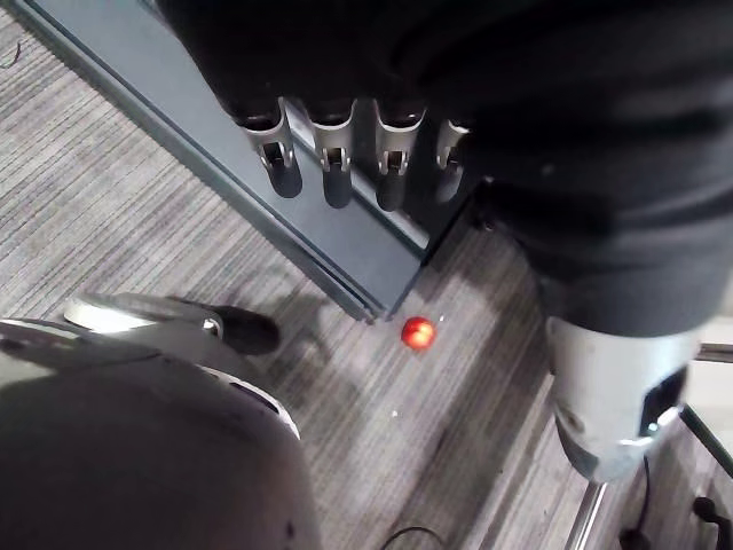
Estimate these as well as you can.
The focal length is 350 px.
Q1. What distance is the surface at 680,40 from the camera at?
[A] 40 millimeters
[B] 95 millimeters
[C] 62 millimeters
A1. A

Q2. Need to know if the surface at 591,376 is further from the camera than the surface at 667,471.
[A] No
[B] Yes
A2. A

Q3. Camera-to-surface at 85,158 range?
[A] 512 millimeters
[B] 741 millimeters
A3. A

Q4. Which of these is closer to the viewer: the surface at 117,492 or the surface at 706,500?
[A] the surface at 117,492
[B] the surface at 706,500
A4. A

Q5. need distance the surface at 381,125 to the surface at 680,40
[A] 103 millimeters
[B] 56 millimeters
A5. A

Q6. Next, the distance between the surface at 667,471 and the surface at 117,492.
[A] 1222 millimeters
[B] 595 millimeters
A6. A

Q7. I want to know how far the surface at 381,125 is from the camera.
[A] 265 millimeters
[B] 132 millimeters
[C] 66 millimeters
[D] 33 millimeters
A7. B

